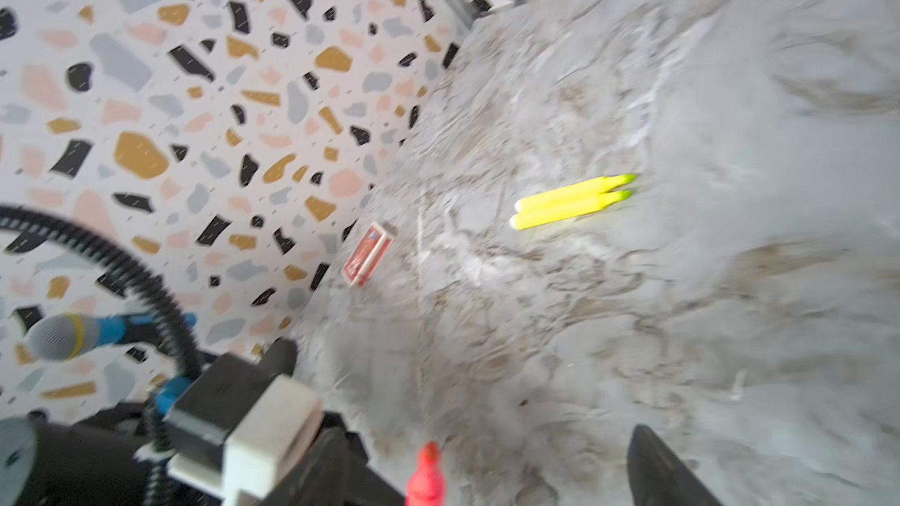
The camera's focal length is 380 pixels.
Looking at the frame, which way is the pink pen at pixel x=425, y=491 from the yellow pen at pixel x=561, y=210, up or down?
down
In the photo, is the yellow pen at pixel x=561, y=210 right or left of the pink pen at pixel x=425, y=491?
right
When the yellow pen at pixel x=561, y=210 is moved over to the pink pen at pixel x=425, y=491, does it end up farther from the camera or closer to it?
closer
